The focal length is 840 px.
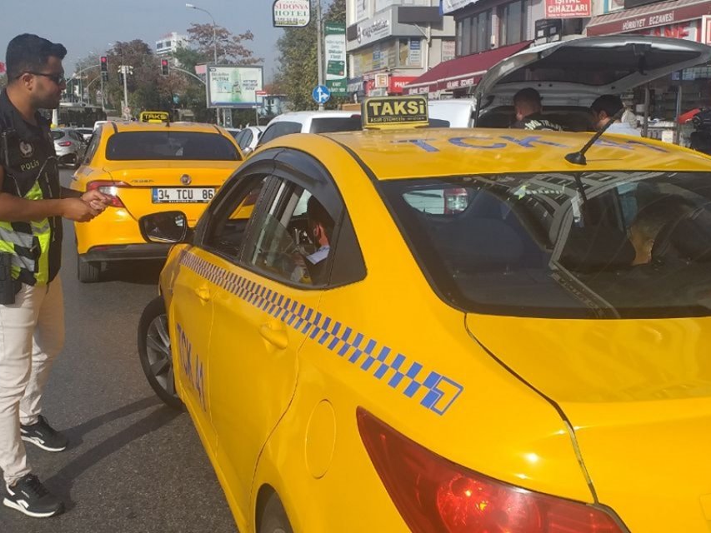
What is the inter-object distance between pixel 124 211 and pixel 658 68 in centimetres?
516

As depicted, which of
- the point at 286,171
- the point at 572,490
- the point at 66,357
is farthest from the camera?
the point at 66,357

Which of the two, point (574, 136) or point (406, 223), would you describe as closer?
point (406, 223)

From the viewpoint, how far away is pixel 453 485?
1.51 meters

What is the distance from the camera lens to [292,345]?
2.27 meters

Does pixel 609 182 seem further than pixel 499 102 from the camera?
No

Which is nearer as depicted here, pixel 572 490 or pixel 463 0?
pixel 572 490

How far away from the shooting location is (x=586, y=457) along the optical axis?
1424 mm

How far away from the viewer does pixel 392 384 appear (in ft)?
5.81

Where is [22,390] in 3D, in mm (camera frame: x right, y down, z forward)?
(-1373, 510, 3501)

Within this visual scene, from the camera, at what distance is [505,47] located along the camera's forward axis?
2667 cm

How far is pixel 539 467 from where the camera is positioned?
143 cm

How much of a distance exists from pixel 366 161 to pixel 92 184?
5.49 meters

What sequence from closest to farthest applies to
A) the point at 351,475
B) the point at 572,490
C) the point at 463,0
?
the point at 572,490, the point at 351,475, the point at 463,0

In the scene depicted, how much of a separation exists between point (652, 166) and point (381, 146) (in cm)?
89

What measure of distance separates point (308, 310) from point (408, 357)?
0.56m

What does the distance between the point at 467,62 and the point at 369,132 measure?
2576cm

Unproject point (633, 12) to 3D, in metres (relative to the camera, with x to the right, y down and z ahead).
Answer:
(6.07, -5.53, 18.25)

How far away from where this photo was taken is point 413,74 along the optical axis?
40.4m

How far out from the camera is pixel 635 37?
6946 millimetres

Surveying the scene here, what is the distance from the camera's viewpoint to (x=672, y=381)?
1.58 m

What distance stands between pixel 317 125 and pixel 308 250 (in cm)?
792

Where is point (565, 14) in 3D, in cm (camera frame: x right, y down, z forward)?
(501, -601, 1998)
